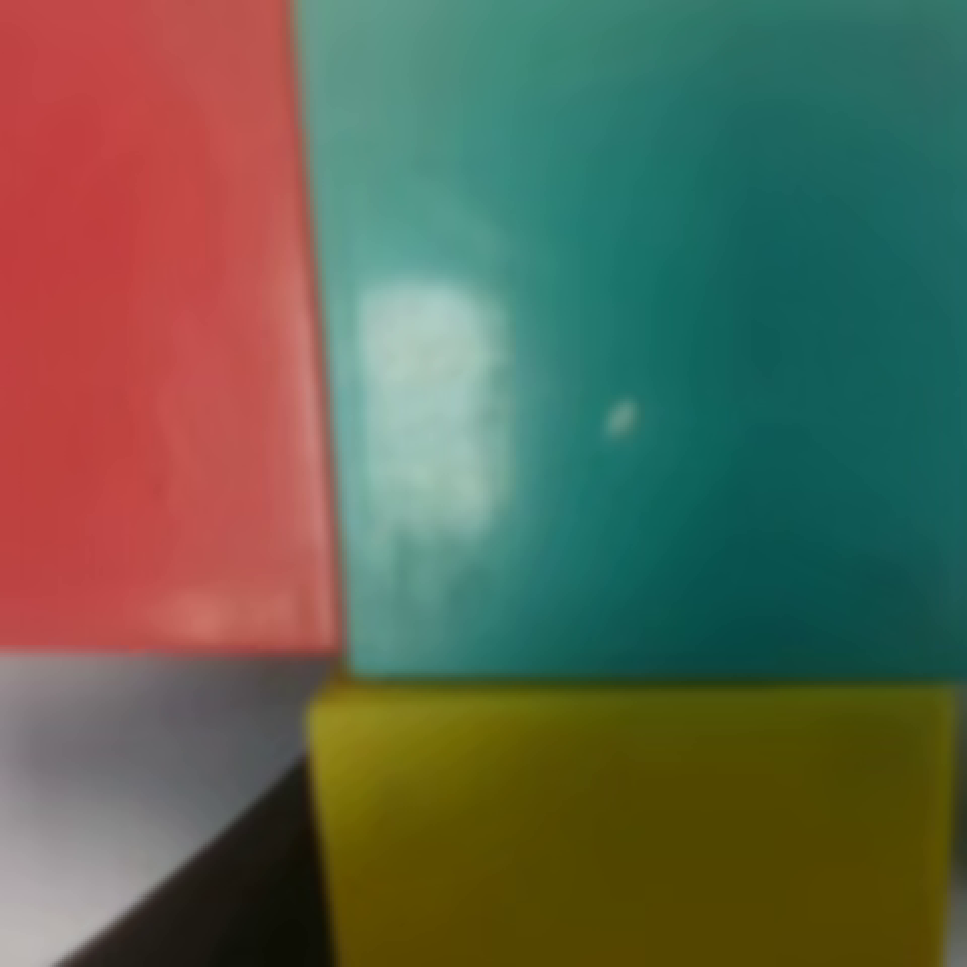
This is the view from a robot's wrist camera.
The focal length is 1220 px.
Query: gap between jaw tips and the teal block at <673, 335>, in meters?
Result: 0.055 meters.
